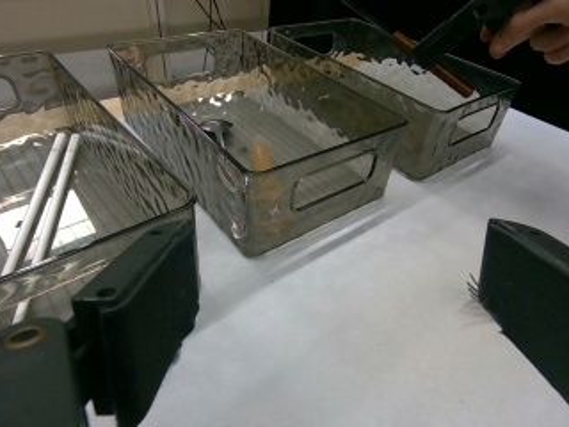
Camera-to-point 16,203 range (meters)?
I'd estimate 0.310 m.

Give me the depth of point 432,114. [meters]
I'd say 0.330 m.

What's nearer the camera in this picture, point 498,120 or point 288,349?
Pretty sure it's point 288,349.

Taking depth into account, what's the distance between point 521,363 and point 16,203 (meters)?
Straight line: 0.377 m.

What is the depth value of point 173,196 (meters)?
It's 0.237 m away.

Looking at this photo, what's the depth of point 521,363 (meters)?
About 0.230 m.

